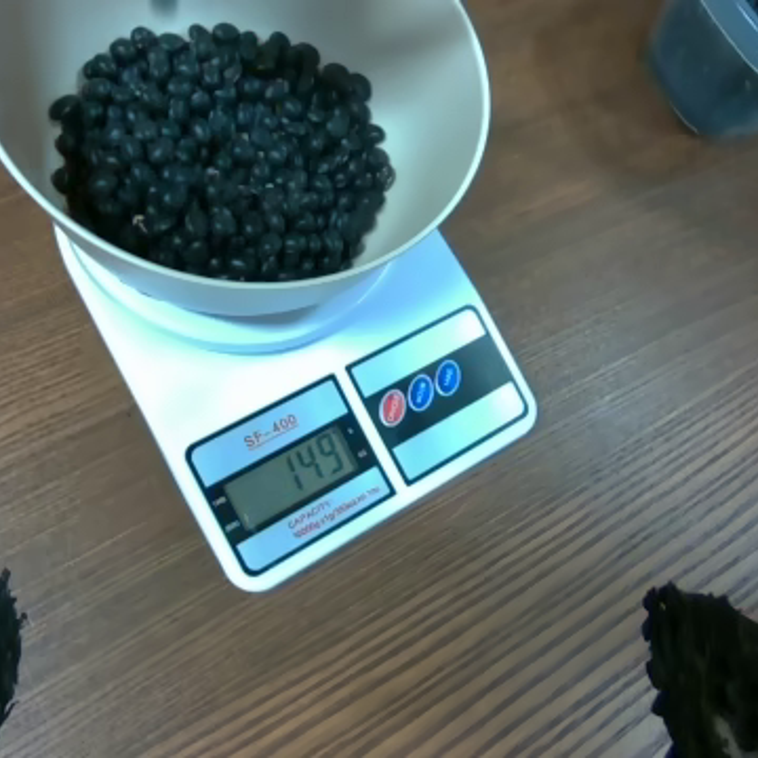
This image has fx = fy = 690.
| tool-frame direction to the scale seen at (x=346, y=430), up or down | down |
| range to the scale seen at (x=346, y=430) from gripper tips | 0.181 metres |
